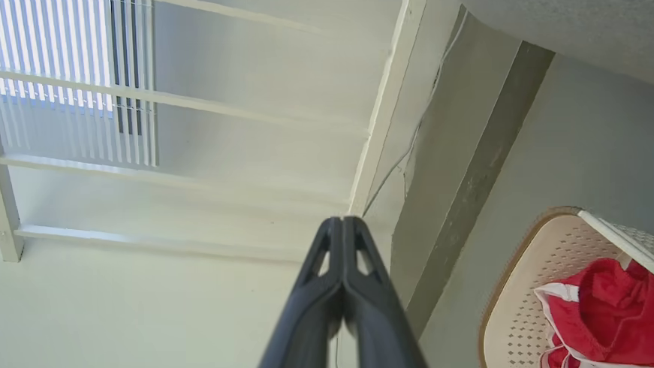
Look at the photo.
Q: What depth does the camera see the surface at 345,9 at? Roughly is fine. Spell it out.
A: Nine hundred twenty-three millimetres.
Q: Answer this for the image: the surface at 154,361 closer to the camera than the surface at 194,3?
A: No.
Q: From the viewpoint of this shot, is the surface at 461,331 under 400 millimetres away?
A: No.
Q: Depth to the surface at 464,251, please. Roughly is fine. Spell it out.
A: Eight hundred sixty-two millimetres.
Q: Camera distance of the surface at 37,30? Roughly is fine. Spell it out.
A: Seven hundred forty-four millimetres.
